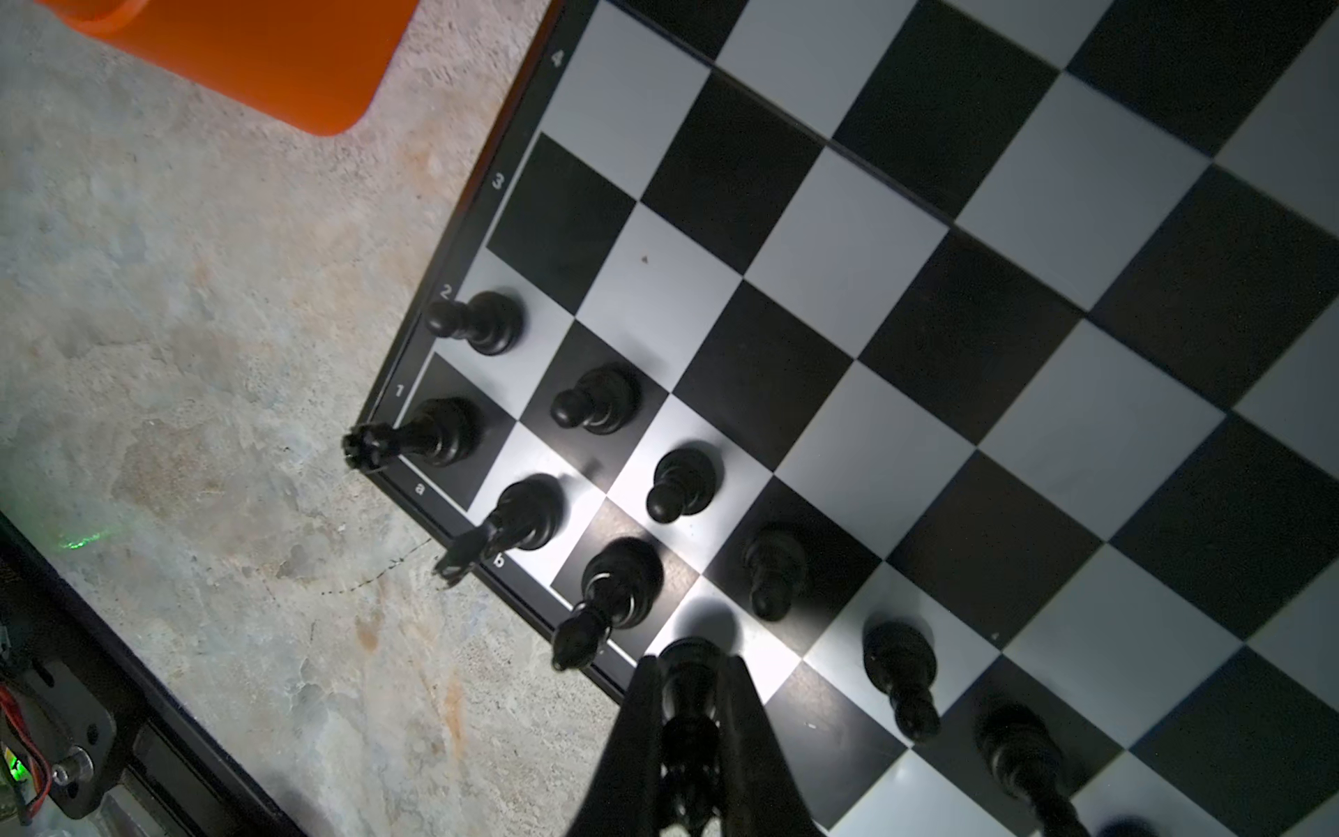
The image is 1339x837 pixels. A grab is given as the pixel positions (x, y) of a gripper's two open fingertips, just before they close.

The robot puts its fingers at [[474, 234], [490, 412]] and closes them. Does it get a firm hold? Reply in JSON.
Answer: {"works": true}

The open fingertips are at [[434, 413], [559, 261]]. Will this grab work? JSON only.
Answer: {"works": false, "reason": "blocked"}

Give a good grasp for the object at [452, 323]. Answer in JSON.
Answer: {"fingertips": [[469, 215], [504, 428]]}

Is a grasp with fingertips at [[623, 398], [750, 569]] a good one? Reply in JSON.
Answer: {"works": false, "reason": "blocked"}

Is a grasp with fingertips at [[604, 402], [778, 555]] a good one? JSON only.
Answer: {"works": false, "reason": "blocked"}

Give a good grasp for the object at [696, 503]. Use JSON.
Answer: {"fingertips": [[640, 523], [724, 437]]}

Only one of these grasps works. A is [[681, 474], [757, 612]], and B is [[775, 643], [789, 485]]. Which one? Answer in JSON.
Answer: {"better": "B", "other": "slips"}

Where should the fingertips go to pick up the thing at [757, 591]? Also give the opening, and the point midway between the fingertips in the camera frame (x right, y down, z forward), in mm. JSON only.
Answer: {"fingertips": [[759, 628], [790, 493]], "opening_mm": 33, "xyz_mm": [20, 33, 112]}

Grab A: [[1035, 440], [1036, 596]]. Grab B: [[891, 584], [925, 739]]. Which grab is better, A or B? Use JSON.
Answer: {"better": "B", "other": "misses"}

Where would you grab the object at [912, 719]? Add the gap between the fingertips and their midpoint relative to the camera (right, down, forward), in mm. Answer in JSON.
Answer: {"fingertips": [[773, 686], [1031, 631]], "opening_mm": 57, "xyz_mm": [47, 53, 108]}

